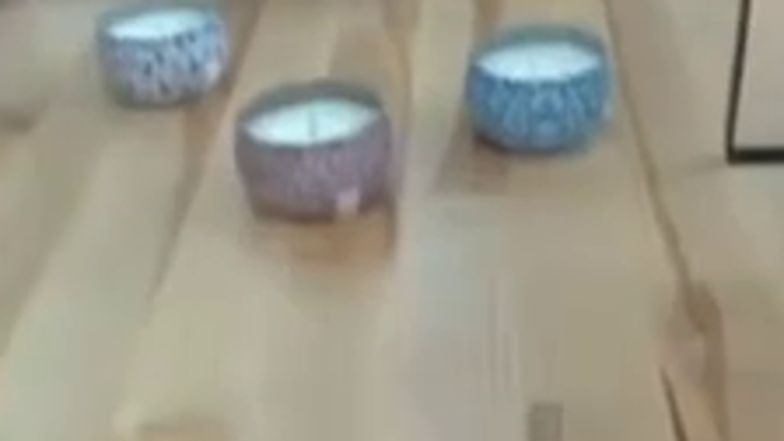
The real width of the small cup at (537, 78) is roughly 5.9 centimetres.
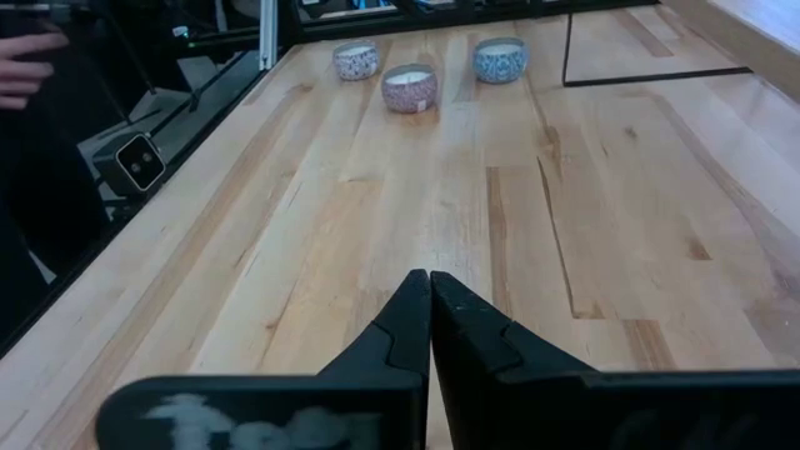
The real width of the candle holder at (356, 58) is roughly 6.0 centimetres.
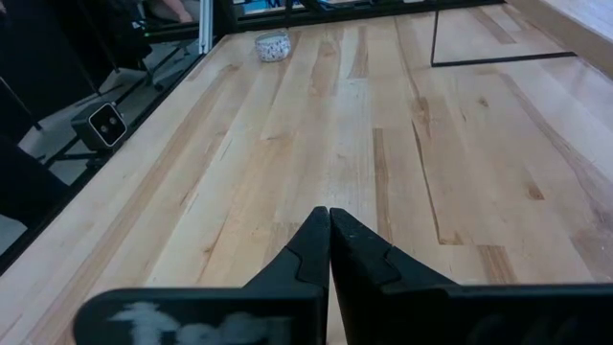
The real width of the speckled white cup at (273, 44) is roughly 6.2 centimetres.
